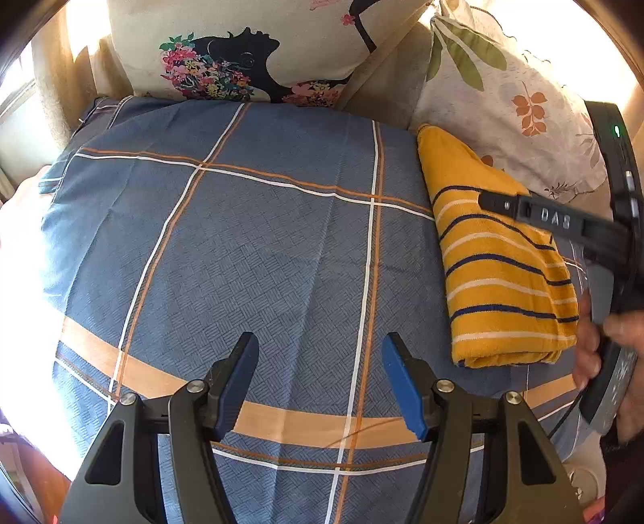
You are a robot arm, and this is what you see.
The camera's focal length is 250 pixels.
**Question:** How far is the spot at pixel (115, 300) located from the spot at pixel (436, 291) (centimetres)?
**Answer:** 28.6

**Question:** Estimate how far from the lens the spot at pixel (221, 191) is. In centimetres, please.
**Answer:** 21.4

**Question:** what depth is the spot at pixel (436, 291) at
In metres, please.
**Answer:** 0.208

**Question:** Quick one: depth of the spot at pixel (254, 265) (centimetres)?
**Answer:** 19.0

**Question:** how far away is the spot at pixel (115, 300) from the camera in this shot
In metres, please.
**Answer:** 0.156

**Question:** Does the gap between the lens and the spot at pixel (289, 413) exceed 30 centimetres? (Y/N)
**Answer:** N

